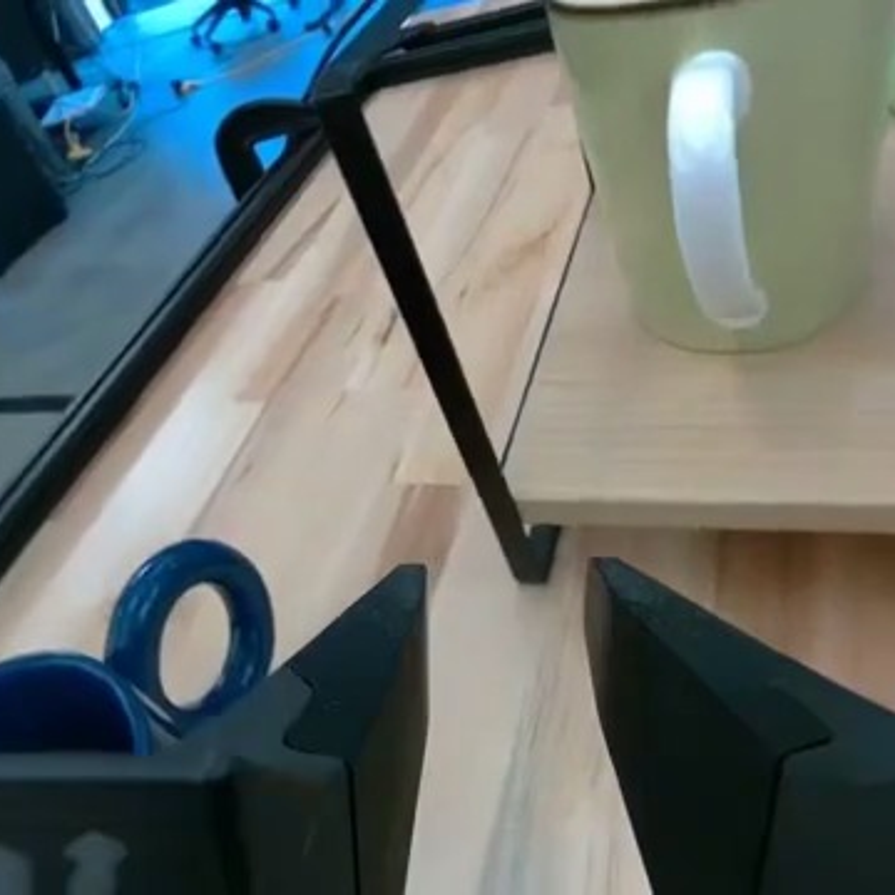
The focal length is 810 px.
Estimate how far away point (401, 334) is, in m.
0.43
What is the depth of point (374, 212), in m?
0.19
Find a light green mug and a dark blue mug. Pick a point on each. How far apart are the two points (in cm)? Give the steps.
Light green mug: at (732, 88), depth ≈ 18.7 cm
Dark blue mug: at (53, 699), depth ≈ 21.3 cm
Difference in the image plane ≈ 22.7 cm
Depth difference = 21.3 − 18.7 = 2.6 cm
Straight-line distance = √(difference in the image plane² + depth difference²) = √(22.7² + 2.6²) = 22.8 cm
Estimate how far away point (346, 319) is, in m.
0.46
